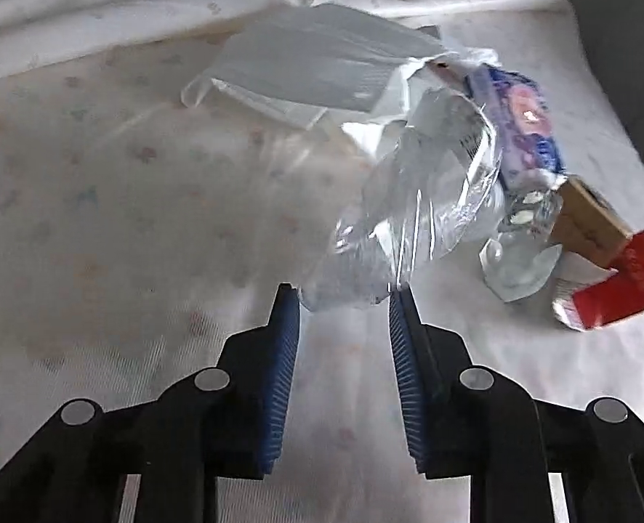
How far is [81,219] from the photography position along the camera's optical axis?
13.6 centimetres

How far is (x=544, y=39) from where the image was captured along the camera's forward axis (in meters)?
0.40

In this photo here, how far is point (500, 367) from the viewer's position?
0.16 meters

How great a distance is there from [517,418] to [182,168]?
14.0cm

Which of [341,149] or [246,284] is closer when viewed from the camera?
[246,284]

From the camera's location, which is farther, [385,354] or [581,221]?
[581,221]

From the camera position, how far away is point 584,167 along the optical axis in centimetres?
27.0

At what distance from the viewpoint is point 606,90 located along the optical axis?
0.51 meters

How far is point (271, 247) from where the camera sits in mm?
158

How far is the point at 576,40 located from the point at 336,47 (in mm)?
478

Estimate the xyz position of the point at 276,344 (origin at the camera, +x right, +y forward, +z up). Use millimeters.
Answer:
(-10, 96, -18)

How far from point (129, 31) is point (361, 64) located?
0.383ft

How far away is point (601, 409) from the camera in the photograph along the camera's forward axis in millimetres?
70

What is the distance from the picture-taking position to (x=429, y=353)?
0.304ft

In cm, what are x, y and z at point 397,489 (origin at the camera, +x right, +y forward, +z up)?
(2.2, 12.6, -7.2)

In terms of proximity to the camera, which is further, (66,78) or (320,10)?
(320,10)

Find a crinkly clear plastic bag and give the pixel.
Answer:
(414, 192)

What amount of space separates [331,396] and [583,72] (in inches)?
17.73
